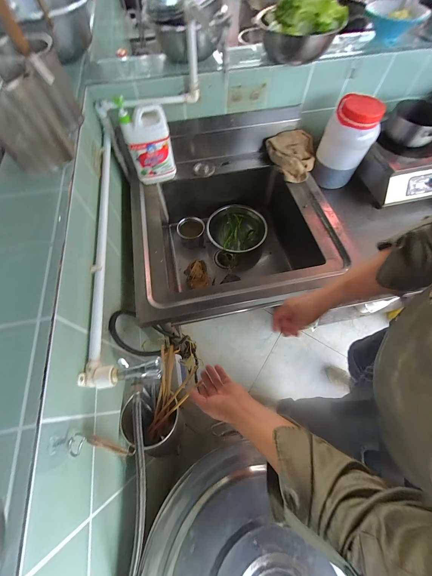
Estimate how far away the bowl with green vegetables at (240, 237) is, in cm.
105.8
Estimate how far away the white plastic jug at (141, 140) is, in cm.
78.9
